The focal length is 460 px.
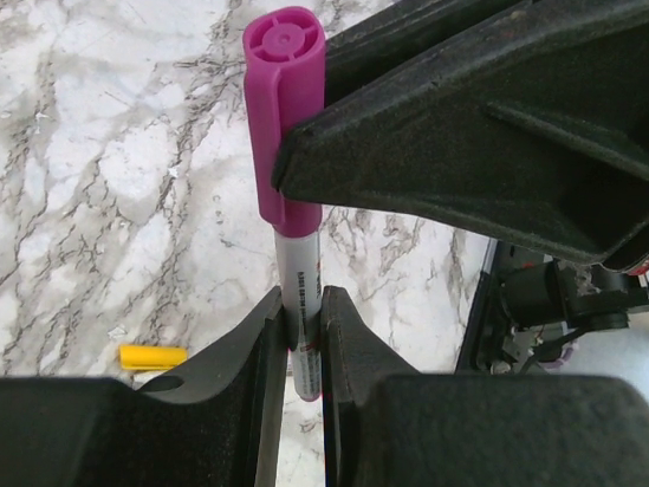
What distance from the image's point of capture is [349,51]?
0.253 feet

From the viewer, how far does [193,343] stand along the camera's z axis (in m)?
0.317

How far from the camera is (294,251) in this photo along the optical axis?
10.0 cm

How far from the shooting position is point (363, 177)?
80mm

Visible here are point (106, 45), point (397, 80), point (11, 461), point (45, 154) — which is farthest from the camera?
point (106, 45)

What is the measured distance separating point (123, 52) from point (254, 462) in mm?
356

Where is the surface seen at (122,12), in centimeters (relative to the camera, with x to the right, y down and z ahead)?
(-15.8, -18.0, 35.8)

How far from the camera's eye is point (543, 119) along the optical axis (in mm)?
81

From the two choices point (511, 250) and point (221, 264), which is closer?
point (221, 264)

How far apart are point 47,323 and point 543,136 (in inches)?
11.30

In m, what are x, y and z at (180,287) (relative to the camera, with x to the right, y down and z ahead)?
(-0.100, 0.031, 0.322)

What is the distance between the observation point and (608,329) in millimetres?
395

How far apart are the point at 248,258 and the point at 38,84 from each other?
185mm

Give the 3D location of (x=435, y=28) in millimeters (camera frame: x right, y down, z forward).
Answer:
(19, -36, 77)

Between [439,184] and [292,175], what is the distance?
0.030m

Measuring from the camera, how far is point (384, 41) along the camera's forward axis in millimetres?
76

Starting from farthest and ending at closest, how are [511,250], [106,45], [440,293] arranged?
[511,250], [440,293], [106,45]

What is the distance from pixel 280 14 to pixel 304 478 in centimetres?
33.1

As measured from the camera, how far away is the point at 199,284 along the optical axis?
33.1cm

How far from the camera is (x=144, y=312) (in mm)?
305

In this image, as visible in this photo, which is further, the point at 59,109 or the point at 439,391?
the point at 59,109

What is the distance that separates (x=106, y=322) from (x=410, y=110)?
27.4 centimetres

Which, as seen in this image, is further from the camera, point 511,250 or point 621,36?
point 511,250
